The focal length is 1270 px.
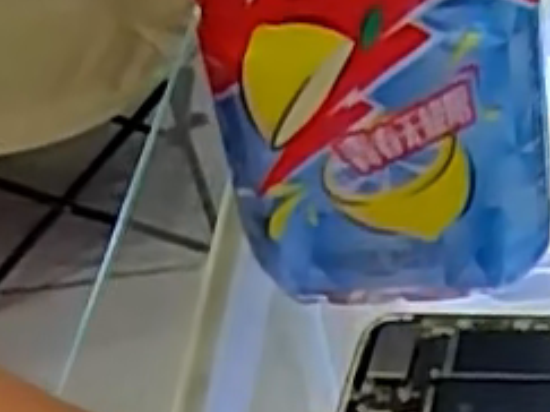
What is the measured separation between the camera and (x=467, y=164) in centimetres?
32.2

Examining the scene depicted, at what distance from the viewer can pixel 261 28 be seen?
0.310 meters

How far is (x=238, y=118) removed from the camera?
330 millimetres

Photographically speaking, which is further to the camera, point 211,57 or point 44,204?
point 44,204

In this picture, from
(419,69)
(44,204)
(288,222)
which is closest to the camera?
(419,69)

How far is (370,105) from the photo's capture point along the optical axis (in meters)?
0.318

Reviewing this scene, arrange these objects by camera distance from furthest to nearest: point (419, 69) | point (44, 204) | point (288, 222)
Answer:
1. point (44, 204)
2. point (288, 222)
3. point (419, 69)

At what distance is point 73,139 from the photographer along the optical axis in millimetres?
1932

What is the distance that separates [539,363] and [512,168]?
5.1cm

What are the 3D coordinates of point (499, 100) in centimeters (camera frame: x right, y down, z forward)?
(5.6, -2.6, 31.3)

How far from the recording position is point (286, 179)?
0.333m

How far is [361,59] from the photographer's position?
0.311 m

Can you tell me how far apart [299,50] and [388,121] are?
0.094ft

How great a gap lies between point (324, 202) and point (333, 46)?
47 mm

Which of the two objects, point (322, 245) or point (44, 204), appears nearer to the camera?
point (322, 245)

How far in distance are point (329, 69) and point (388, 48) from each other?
0.015m

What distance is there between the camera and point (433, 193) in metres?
0.330

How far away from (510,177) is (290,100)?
62 mm

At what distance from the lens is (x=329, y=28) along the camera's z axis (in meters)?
0.306

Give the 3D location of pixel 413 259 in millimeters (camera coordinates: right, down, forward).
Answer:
(37, 14, 342)

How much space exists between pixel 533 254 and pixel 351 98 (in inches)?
2.94

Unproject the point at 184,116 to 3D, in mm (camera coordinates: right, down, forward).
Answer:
(-139, -141, 2048)

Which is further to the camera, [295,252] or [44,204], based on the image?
[44,204]
